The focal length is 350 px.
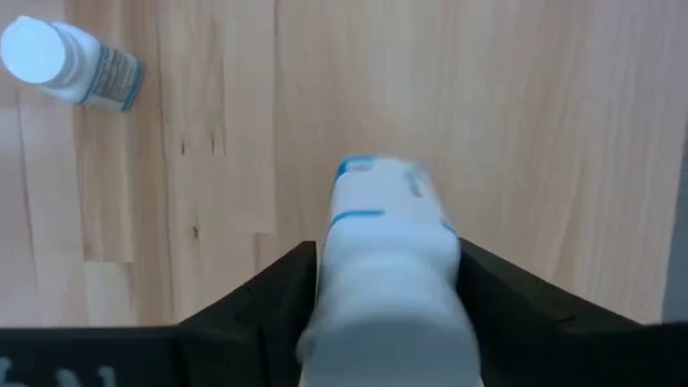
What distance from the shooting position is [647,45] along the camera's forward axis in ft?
0.993

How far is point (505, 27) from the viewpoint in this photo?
0.973 ft

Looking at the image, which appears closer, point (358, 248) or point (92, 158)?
point (358, 248)

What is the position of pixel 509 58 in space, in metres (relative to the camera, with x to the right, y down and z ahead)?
(0.141, -0.118, 0.300)

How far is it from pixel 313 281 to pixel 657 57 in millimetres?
381

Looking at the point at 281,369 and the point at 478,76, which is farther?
the point at 478,76

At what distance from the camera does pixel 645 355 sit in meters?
0.043

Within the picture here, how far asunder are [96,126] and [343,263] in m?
0.310

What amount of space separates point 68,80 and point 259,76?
0.131m

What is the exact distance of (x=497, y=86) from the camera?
30.3 cm

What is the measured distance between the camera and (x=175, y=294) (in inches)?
12.53

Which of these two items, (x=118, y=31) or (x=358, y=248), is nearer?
(x=358, y=248)

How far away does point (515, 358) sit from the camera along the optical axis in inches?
2.80

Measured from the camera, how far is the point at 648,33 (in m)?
0.301

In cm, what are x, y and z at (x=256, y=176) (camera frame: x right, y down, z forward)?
(-8.0, -1.6, 30.7)

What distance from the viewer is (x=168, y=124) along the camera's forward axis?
0.980ft

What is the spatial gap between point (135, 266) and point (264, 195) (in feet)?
0.443

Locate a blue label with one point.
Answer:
(359, 214)
